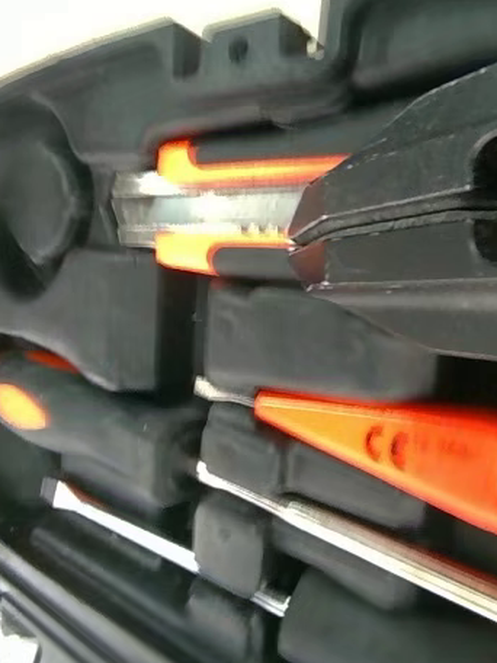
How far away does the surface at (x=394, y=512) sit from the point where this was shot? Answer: 0.108 metres
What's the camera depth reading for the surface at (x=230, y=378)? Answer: 0.123 metres
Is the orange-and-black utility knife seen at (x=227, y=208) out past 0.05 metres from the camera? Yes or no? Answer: yes
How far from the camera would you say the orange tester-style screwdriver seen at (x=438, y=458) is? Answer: 0.098 metres
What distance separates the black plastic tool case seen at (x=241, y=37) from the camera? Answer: 0.107 metres
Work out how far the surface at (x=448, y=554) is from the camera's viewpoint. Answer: 0.106 metres
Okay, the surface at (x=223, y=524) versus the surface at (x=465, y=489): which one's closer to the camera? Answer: the surface at (x=465, y=489)
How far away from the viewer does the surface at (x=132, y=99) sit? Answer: 0.132 metres
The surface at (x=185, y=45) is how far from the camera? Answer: 0.119 metres
